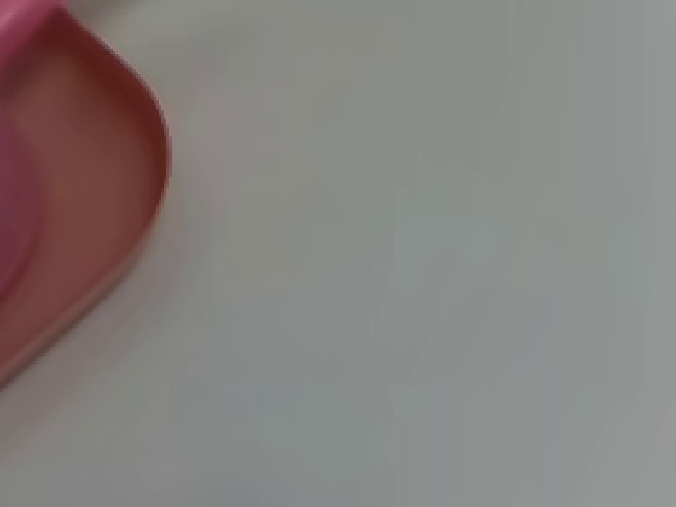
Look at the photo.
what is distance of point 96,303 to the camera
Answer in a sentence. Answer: In camera coordinates, point 96,303 has a depth of 397 mm.
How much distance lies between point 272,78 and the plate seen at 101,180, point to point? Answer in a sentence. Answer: In the real scene, point 272,78 and the plate seen at 101,180 are separated by 56 mm, point to point.
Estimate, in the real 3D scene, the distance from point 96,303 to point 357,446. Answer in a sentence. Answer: The real-world distance between point 96,303 and point 357,446 is approximately 78 mm.
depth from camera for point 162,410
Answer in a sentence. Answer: In camera coordinates, point 162,410 has a depth of 383 mm.
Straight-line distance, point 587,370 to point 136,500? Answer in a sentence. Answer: The estimated distance from point 136,500 to point 587,370 is 113 mm.
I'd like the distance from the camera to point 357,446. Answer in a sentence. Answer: In camera coordinates, point 357,446 has a depth of 373 mm.
